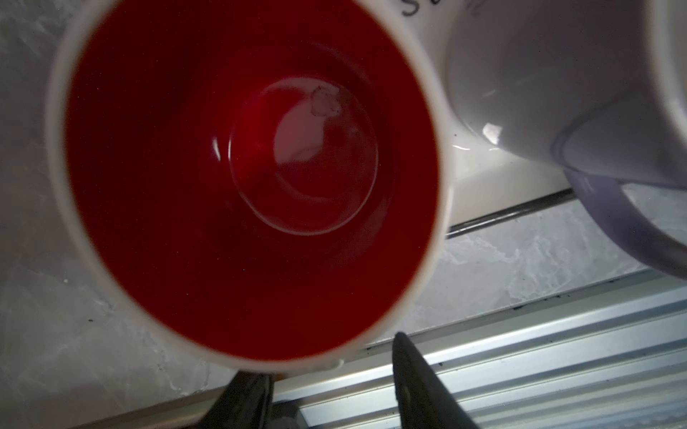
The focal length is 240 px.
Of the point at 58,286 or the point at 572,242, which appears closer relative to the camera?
the point at 572,242

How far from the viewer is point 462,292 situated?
152 mm

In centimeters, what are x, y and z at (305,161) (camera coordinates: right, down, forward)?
(-1.5, -2.3, 12.0)

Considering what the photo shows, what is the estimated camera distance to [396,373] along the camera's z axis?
0.297ft

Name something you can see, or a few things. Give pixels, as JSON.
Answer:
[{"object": "red-lined white mug", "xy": [242, 178]}]

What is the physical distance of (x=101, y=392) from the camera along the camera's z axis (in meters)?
0.193

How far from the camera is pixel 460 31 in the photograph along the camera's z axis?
10.8cm

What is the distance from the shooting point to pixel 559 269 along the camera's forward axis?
14.5 cm

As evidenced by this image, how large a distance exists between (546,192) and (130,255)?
179 millimetres

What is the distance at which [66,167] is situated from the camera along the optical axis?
0.164 feet

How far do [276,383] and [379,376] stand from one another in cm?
8.0

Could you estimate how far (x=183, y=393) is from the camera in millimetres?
189

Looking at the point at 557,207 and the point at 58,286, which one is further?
the point at 58,286

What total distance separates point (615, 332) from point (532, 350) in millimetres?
51

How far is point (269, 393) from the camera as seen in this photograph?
0.277 feet

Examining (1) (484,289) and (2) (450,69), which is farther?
(1) (484,289)

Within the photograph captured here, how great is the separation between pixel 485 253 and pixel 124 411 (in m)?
0.299

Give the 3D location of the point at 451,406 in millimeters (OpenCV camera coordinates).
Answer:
(29, 46, 60)
